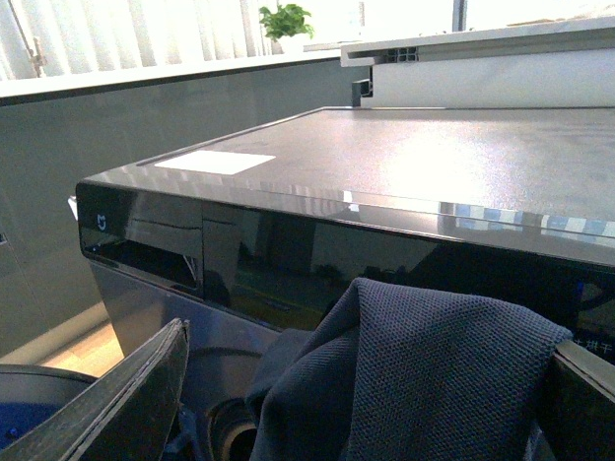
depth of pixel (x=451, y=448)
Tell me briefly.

The camera's distance to pixel (x=451, y=448) comes out to 8.3 cm.

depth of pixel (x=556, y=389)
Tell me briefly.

The camera's distance to pixel (x=556, y=389) comes out to 8.0 cm.

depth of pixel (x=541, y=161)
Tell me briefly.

The camera's distance to pixel (x=541, y=161) comes out to 33.7 cm.

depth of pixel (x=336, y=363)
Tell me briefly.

The camera's distance to pixel (x=336, y=363) comes out to 10.0 cm.

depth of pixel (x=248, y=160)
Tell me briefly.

The camera's distance to pixel (x=248, y=160) comes out to 42.1 cm.

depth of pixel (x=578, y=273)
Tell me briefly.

The camera's distance to pixel (x=578, y=273) comes out to 17.7 cm.

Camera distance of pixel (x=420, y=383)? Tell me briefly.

The distance between the lens and pixel (x=420, y=383) is 8.5 cm.

